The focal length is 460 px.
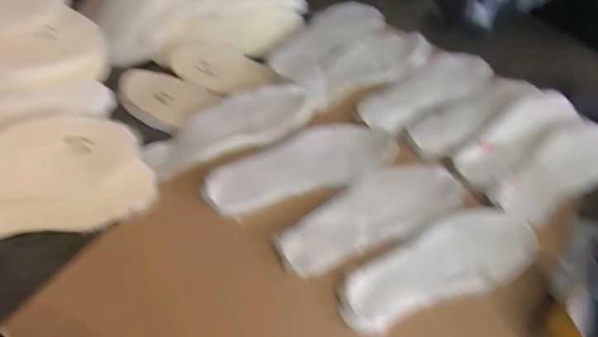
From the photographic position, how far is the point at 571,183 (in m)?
0.697

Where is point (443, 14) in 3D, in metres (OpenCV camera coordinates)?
(0.306, -0.326, 0.982)

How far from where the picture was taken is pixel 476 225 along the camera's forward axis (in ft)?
2.075

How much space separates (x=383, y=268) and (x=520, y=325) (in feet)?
0.591

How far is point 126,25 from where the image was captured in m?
0.732

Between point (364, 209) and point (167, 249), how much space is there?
0.259 m

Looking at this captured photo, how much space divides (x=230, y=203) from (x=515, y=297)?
1.252ft

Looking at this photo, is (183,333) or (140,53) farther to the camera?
(140,53)

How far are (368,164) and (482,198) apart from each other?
169 millimetres

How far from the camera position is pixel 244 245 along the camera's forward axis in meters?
0.578

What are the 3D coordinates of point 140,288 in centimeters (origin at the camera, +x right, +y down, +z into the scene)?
(-18.0, 13.7, 52.9)

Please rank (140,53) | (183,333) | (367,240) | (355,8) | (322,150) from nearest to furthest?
(183,333), (367,240), (322,150), (140,53), (355,8)

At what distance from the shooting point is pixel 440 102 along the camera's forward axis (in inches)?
30.07

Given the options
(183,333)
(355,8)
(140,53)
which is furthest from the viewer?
(355,8)

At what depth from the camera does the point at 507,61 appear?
3.079ft

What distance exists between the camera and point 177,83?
752mm

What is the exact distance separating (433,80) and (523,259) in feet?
1.074

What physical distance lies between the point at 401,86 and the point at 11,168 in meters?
0.576

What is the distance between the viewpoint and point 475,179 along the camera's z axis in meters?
0.676

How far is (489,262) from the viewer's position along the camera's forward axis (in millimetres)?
602

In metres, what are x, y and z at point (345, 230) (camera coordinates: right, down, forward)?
(0.061, 0.080, 0.603)

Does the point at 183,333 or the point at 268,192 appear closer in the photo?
the point at 183,333

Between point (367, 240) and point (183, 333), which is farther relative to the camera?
point (367, 240)
